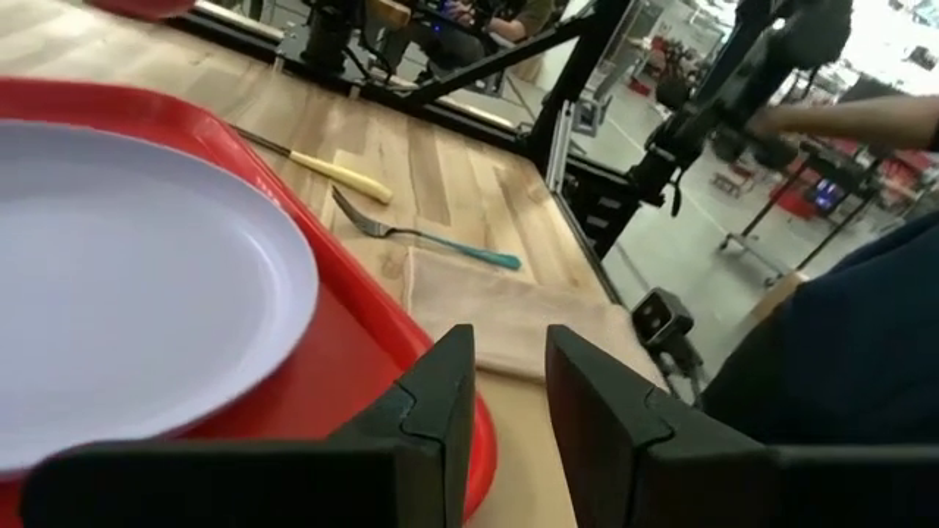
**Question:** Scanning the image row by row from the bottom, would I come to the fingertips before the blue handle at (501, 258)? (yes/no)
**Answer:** Yes.

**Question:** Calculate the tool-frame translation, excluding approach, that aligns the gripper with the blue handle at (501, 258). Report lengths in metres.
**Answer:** The in-plane displacement from the gripper axis to the blue handle at (501, 258) amounts to 0.018 m to the right and 0.104 m down.

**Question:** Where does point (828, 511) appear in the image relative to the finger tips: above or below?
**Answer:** Point (828, 511) appears below the finger tips in the image.

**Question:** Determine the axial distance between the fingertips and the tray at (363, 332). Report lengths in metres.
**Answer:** The tray at (363, 332) lies ahead of the gripper tips, along the gripper axis, by 0.203 m.

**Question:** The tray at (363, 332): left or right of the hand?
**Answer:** The tray at (363, 332) lies to the gripper's left.

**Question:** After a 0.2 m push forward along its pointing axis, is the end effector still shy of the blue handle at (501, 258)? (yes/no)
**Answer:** yes

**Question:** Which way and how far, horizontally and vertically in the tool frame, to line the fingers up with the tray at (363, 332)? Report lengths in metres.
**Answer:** The in-plane displacement from the gripper axis to the tray at (363, 332) amounts to 0.088 m to the left and 0.101 m down.

